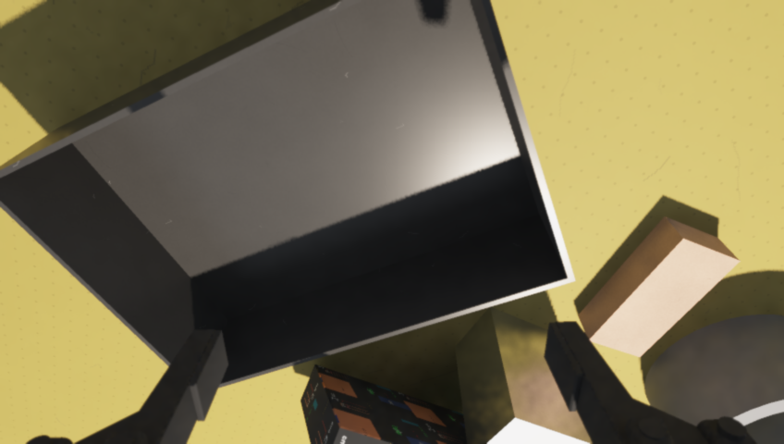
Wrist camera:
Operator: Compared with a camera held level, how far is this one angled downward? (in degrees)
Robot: 56 deg
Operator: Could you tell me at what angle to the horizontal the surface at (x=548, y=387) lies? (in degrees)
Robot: 90 deg
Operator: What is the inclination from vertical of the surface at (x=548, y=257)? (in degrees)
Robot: 0 deg
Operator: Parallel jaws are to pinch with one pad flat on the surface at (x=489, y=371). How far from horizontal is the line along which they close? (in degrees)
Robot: 0 deg
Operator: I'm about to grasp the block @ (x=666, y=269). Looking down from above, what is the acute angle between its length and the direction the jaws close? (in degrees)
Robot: 67 deg
